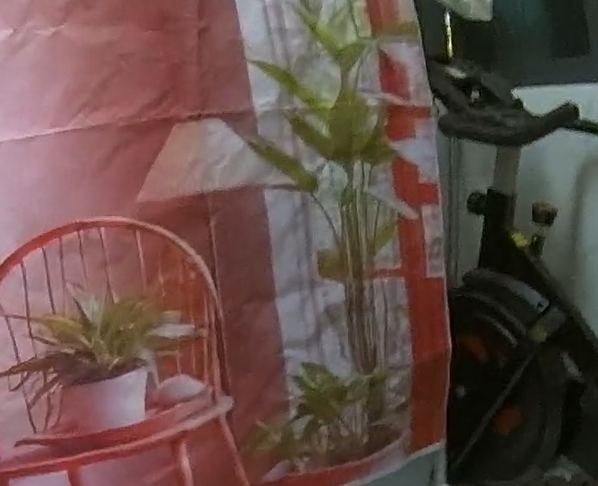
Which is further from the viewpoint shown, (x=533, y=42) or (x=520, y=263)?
(x=533, y=42)

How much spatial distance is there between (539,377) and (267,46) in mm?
825

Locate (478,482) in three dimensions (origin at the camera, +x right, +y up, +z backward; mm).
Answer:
(440, -548, -1416)

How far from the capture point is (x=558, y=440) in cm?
124.2

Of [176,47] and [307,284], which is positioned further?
[307,284]

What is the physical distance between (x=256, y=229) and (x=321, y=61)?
33.6 centimetres

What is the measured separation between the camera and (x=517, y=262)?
4.220 feet

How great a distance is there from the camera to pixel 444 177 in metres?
1.370

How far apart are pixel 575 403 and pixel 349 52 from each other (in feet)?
2.687

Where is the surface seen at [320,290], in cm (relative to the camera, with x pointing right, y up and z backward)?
(3.9, -8.6, -118.1)

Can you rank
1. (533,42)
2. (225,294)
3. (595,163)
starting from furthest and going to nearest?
1. (533,42)
2. (595,163)
3. (225,294)

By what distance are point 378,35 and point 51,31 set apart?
24.02 inches

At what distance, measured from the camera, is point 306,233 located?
115.7cm

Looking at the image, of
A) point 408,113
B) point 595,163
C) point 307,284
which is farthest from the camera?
point 595,163

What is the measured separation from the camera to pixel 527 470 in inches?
51.41

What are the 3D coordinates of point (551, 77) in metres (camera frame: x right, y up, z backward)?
(0.666, 0.466, -1.590)

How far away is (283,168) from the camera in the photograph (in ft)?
3.691

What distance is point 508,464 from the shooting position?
4.435 ft

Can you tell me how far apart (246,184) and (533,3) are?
1.108 m

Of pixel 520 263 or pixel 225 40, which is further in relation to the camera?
pixel 520 263

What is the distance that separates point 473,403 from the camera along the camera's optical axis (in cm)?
139.3

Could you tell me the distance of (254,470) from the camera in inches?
44.56

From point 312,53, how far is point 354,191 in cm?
26.8
